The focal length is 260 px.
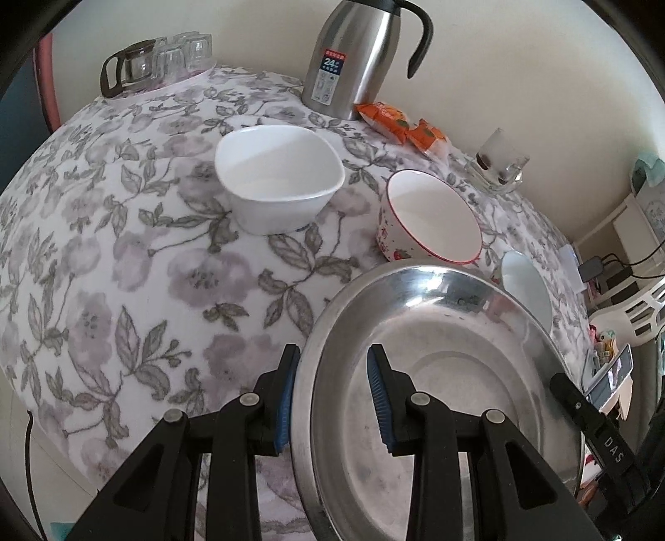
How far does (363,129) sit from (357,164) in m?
0.11

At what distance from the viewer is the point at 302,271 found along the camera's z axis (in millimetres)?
226

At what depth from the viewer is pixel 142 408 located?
0.14 meters

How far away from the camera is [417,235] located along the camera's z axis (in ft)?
0.92

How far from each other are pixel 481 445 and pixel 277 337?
0.16 m

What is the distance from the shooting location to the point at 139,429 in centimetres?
13.1

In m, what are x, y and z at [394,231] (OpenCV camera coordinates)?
(0.054, -0.047, 0.211)

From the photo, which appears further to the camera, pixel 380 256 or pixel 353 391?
pixel 380 256

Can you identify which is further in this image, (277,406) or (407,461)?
(407,461)

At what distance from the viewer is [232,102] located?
318 millimetres

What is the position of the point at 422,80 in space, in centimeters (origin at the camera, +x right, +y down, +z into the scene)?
(18.5, -41.8, 36.7)

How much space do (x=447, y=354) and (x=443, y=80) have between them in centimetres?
51.9

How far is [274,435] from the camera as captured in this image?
0.07 m

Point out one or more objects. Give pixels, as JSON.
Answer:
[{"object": "brushed steel jug", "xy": [358, 54]}]

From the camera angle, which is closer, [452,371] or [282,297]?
[452,371]

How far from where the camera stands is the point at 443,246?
0.27 meters

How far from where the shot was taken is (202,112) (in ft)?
0.96

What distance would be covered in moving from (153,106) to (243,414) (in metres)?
0.50
